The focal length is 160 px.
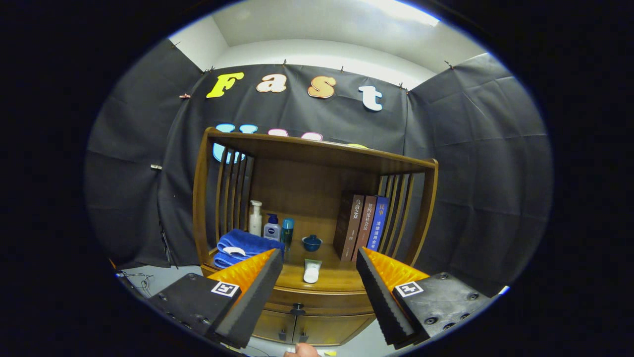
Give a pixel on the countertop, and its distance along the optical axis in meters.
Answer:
(340,277), 0.389 meters

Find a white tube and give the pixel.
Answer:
(312,271)

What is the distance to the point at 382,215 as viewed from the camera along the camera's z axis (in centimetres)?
49.2

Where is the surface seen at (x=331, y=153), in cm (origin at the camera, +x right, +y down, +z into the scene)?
(2.6, -8.5, 37.8)

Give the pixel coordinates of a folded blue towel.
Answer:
[237,246]

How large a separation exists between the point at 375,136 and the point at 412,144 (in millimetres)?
297

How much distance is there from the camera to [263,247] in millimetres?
411

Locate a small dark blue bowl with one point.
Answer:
(312, 243)

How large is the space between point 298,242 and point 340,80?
4.069ft

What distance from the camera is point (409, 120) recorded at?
1016 mm

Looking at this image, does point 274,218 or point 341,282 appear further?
point 274,218

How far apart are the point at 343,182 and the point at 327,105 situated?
26.43 inches

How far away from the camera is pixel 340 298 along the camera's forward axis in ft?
1.028

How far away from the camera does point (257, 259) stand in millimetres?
114

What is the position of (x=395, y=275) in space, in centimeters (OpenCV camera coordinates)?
(5.0, 7.0, 8.4)

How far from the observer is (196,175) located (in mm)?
286

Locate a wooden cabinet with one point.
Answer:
(317, 163)

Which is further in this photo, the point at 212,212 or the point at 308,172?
the point at 212,212

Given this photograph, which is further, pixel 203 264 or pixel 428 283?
pixel 203 264

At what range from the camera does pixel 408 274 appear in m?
0.082

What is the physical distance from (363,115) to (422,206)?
0.878 meters

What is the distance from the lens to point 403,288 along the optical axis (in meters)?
0.061

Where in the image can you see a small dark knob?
(298, 311)
